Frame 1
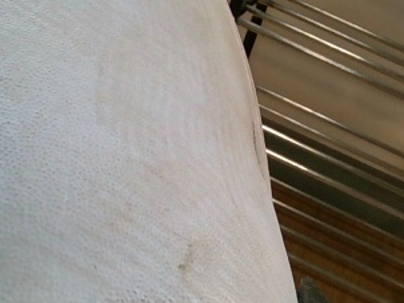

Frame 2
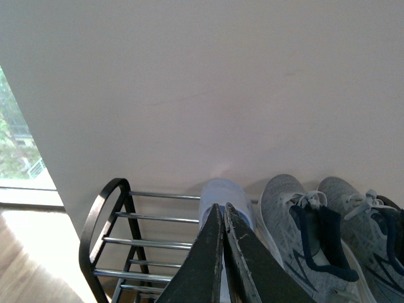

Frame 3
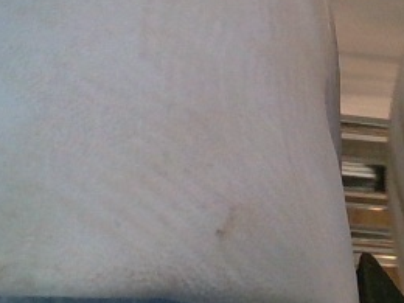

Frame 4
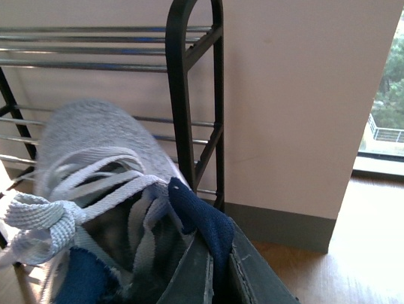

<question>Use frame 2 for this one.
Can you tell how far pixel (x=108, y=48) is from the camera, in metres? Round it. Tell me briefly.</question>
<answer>0.40 meters or so.</answer>
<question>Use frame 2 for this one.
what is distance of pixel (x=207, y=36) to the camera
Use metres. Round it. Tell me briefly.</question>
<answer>0.37 meters from the camera.</answer>
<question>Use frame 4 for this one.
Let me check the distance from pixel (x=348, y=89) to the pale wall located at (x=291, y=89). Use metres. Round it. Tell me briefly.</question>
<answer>roughly 0.09 meters</answer>
